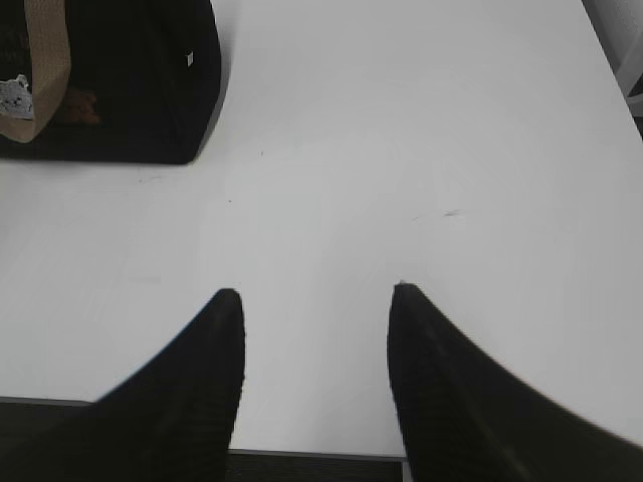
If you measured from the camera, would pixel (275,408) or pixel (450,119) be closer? pixel (275,408)
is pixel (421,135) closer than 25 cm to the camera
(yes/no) no
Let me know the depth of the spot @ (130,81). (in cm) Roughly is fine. 37
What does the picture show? Two dark gripper fingers reach over a mostly bare white surface, with a black object partly in view at the top left.
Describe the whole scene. A white, lightly marked surface fills most of the view, with two black gripper fingers spread apart at the bottom. In the top left corner is part of a black object with a curved tan or brown piece on it. A dark strip runs along the bottom, beyond the edge of the white surface.
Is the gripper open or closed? It is open.
